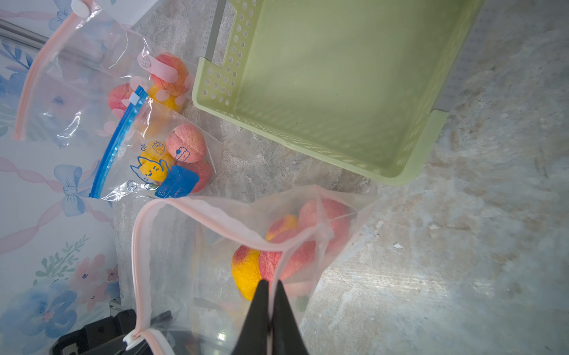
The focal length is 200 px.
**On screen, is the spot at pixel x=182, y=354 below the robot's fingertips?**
Yes

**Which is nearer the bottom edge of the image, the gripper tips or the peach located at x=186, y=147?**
The gripper tips

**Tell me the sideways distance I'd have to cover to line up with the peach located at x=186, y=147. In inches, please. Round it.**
Left 5in

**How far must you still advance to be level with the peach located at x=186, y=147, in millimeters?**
243mm

